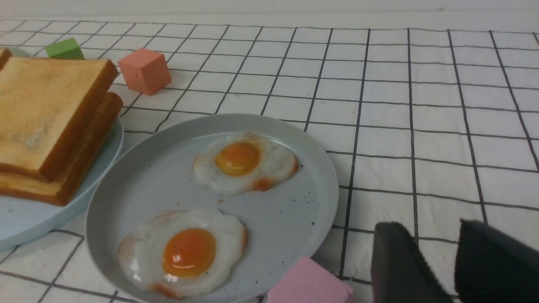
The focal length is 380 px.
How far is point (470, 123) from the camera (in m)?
0.346
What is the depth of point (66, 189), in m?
0.306
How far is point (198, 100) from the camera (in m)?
0.409
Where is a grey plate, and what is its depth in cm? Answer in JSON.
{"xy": [148, 185], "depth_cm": 31.8}
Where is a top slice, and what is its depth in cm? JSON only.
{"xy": [53, 89], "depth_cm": 33.1}
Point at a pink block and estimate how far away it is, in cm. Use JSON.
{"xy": [308, 285], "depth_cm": 20.9}
